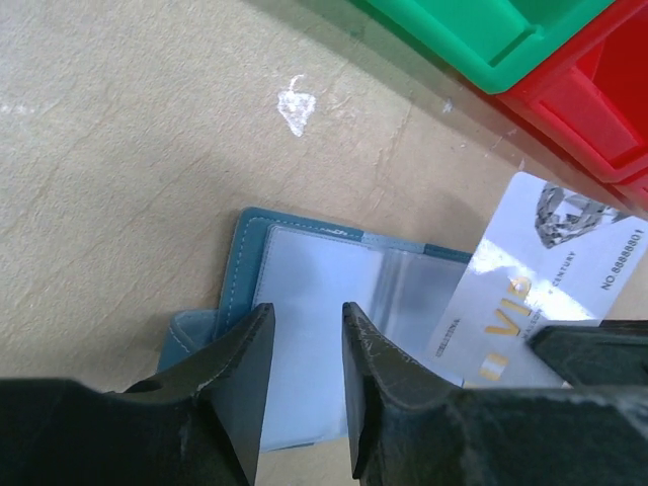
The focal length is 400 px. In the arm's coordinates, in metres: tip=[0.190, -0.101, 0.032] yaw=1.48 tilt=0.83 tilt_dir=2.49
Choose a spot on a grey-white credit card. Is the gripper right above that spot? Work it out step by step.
Grey-white credit card: pixel (557, 255)
Spot straight below the gripper: (286, 300)
Error right in the picture ≈ 0.081 m
Error up in the picture ≈ 0.021 m
Picture right, in the arm's axes = (cos(yaw), sin(yaw)) = (cos(1.48), sin(1.48)) = (0.091, 0.996)
Picture up, in the arm's axes = (-sin(yaw), cos(yaw)) = (-0.996, 0.091)
Move = error right × picture right + error up × picture up = 0.081 × (0.091, 0.996) + 0.021 × (-0.996, 0.091) = (-0.014, 0.083) m
Target = tip + move = (0.190, -0.101) + (-0.014, 0.083) = (0.176, -0.018) m
Length of the move = √((-0.014)² + 0.083²) = 0.084 m
Lined up (within 0.02 m)? 0.084 ≥ 0.02, so no
